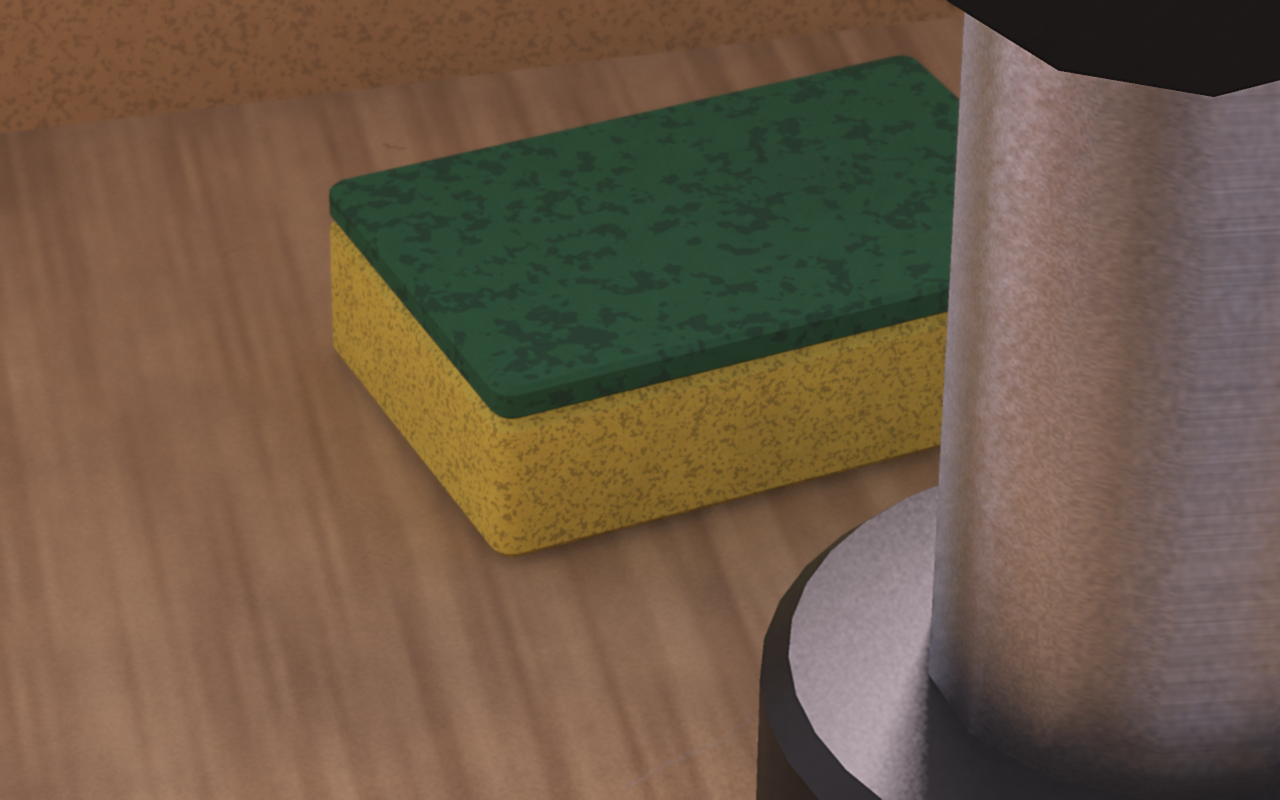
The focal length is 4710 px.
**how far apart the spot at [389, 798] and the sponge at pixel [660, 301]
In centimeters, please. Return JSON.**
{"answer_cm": 10.2}

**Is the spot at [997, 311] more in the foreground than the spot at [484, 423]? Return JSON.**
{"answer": true}

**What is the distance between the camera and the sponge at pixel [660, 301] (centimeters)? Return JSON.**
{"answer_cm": 75.4}

